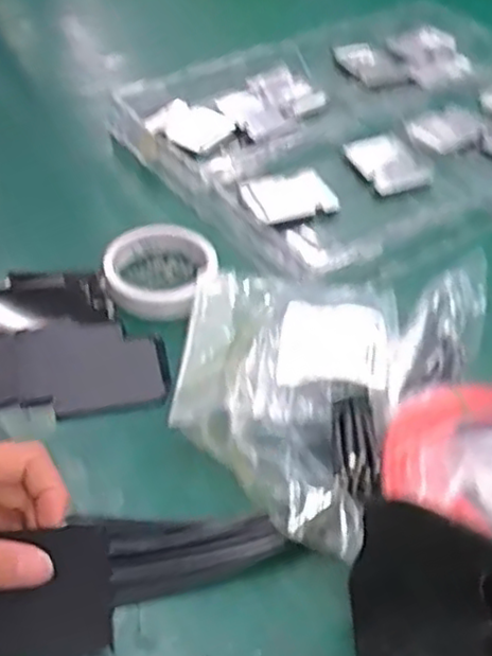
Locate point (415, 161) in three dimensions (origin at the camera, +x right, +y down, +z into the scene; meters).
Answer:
(0.164, -0.162, 0.735)

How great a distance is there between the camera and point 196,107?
803 mm

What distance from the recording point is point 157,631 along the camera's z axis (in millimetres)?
420

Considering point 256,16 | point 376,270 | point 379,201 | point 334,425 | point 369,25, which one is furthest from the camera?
point 256,16

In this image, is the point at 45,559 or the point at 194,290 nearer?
the point at 45,559

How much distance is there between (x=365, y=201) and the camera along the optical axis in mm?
728

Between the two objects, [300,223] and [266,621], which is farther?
[300,223]

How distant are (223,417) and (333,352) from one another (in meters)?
0.09

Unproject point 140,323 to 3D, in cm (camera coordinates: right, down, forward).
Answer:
(-8.3, -0.3, 58.3)

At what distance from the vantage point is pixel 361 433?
0.45m

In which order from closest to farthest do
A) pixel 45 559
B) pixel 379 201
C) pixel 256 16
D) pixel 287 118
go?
pixel 45 559 → pixel 379 201 → pixel 287 118 → pixel 256 16

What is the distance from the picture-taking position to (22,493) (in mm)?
358

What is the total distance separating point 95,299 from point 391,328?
9.22 inches

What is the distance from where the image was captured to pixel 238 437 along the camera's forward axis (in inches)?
19.04

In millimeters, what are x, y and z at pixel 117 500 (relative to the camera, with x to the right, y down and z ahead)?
(-86, 115, 491)

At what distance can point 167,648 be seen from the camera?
0.41m

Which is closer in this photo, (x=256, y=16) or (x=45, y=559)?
(x=45, y=559)

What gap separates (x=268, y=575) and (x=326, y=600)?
1.38 inches

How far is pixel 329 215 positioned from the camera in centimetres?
69.8

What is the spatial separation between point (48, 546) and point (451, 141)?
59.6 centimetres

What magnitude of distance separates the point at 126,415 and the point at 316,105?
1.489 ft

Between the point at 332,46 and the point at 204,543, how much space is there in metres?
0.66

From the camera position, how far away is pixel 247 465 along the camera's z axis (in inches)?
18.87
